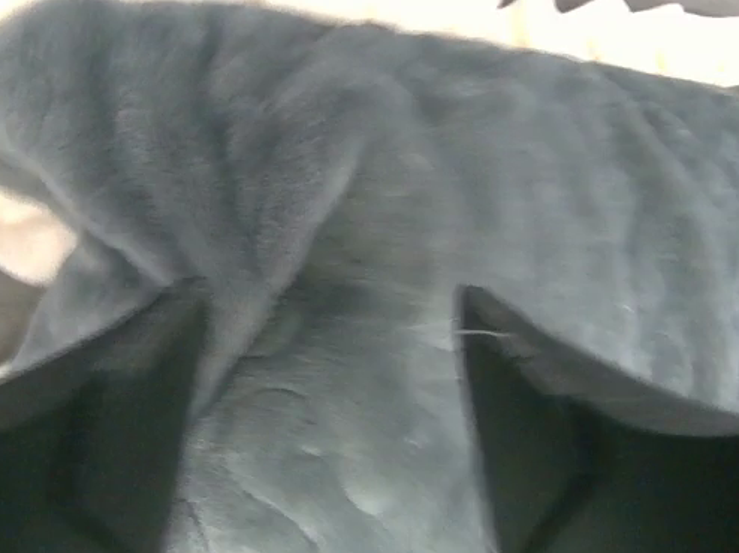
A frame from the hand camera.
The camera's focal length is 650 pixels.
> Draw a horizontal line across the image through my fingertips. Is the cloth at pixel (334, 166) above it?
yes
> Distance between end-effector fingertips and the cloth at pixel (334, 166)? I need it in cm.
8.6cm
